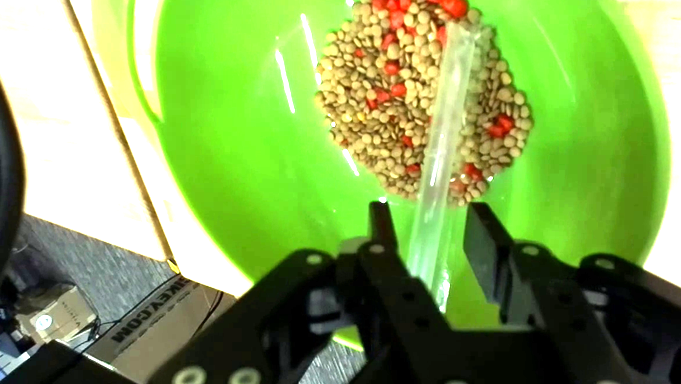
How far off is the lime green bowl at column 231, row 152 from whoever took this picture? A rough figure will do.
0.22m

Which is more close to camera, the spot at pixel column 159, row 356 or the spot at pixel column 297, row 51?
the spot at pixel column 297, row 51

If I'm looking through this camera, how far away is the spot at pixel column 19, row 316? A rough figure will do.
3.11m

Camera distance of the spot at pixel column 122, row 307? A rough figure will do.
3.03m

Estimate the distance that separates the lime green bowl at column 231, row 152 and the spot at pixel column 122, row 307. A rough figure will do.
3.27m

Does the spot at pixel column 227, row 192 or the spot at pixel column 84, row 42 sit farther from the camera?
the spot at pixel column 84, row 42

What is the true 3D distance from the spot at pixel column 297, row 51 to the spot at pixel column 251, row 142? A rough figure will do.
0.05m

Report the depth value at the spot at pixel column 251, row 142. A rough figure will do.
0.22m

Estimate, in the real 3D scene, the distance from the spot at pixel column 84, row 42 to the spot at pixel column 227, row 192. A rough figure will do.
0.23m

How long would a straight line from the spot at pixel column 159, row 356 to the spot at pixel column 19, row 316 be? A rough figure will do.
2.34m

